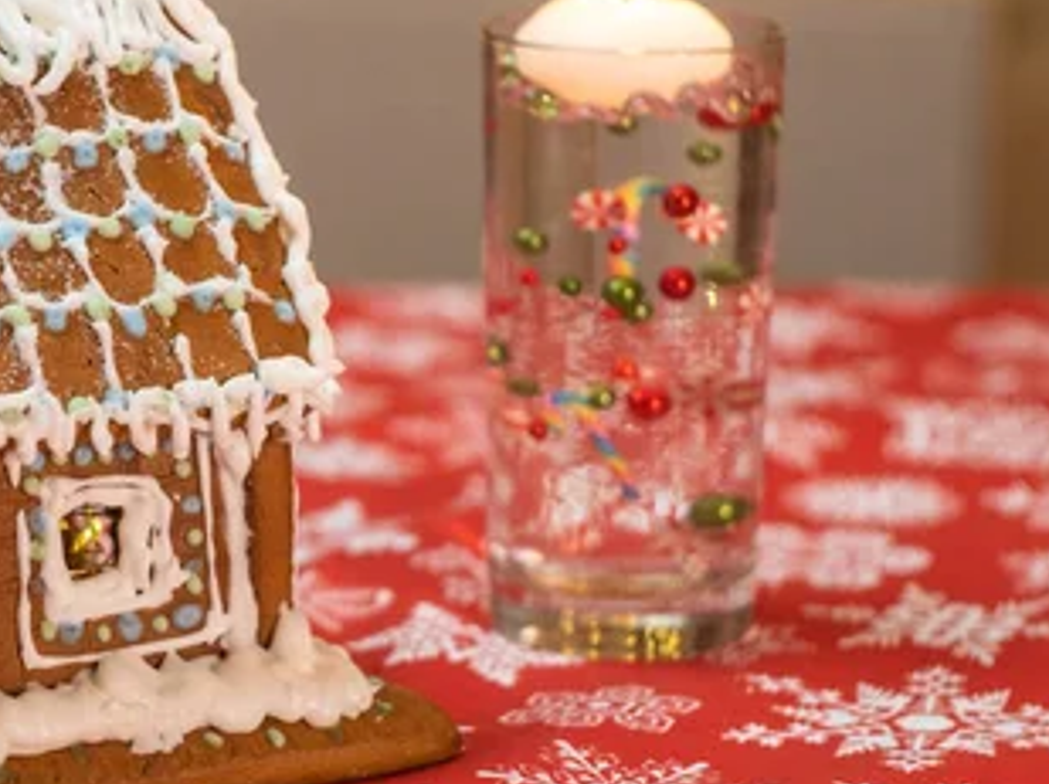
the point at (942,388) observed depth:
1307 mm
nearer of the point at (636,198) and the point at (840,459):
the point at (636,198)
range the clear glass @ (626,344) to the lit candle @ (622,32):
67 mm
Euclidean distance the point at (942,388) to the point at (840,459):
93 mm
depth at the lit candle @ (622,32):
1022 mm
